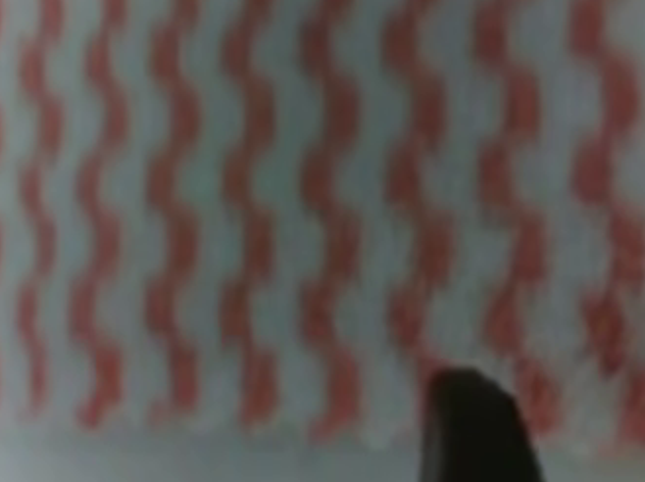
The camera sees the surface at (569,200) at a depth of 185 millimeters.
The picture puts the surface at (530,44) at a depth of 188 millimeters.
Seen from the camera, the surface at (591,8) lies at a depth of 186 millimeters.
Judging by eye, the surface at (124,300) is 207 millimeters from the camera.
From the lens, the surface at (128,118) is about 208 millimeters away.
